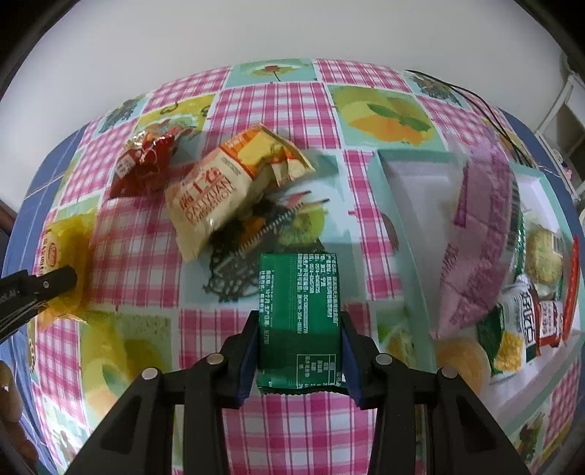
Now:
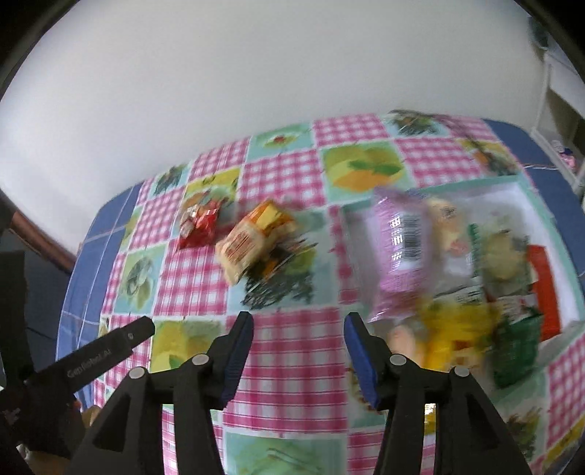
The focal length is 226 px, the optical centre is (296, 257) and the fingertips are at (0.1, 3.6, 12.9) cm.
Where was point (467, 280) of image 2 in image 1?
[515, 278]
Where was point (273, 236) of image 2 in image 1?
[264, 179]
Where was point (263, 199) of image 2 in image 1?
[244, 130]
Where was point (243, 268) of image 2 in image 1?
[210, 228]
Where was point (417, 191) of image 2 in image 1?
[456, 157]
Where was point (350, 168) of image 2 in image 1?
[370, 111]
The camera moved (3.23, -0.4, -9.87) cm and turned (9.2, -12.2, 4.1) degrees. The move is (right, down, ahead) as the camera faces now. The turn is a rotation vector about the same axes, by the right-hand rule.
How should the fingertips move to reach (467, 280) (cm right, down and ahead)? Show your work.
Same point in image 1: (515, 278)
Lens distortion: too large to triangulate
Depth ≈ 18.0 cm
Right of the camera ≈ 17.4 cm
Down from the camera ≈ 2.4 cm
Offset = (right, down, depth) - fingertips = (17.4, 2.4, 18.0) - (0.1, 3.6, 12.9) = (17.3, -1.2, 5.1) cm
Between the fingers? no
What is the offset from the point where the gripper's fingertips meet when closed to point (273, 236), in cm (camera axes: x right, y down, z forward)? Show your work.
Same point in image 1: (264, 179)
Lens distortion: small
Corrected for the turn = (264, 179) rotated by (-9.2, 12.2, -4.1) degrees = (309, 219)
Disparity in x = 309 - 273 = 36 px
Pixels from centre = 309 - 296 = 13 px
Depth = (focal length · move right - pixels from centre · move ahead) / disparity = (226 · 3.23 - 13 · (-9.87)) / 36 = (729.98 - (-128.31)) / 36 = 858.29 / 36 = 23.8 cm
Right of the camera = (x - centre x) · depth / focal length = (273 - 296) · 23.8 / 226 = -2.4 cm
Down from the camera = (y - centre y) · depth / focal length = (236 - 257) · 23.8 / 226 = -2.2 cm
Offset = (right, down, depth) - fingertips = (-2.4, -2.2, 23.8) - (0.1, 3.6, 12.9) = (-2.5, -5.8, 10.9) cm
Between the fingers? no
